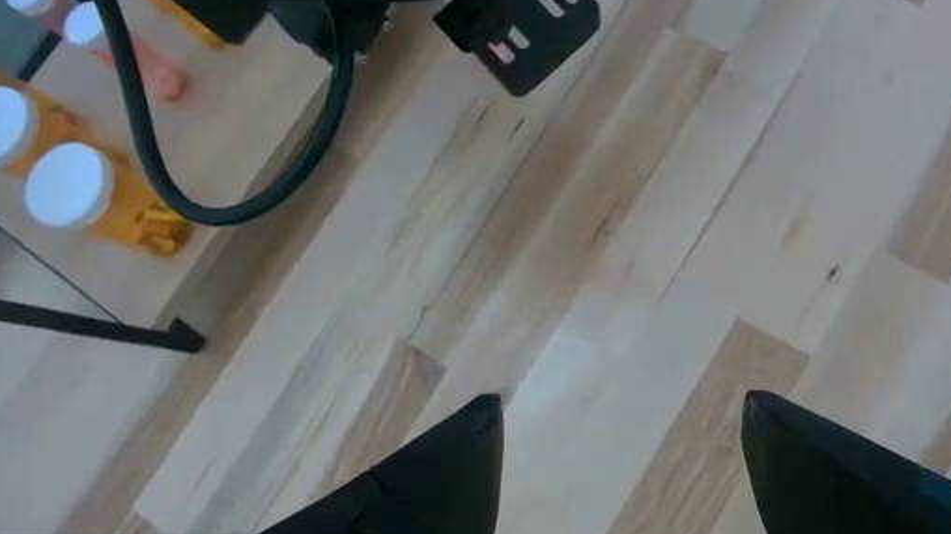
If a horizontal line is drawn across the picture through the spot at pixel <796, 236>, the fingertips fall below it.
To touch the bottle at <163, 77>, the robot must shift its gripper 0.265 m to the left, 0.068 m up and 0.307 m forward.
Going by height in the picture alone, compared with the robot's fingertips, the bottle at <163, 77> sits higher.
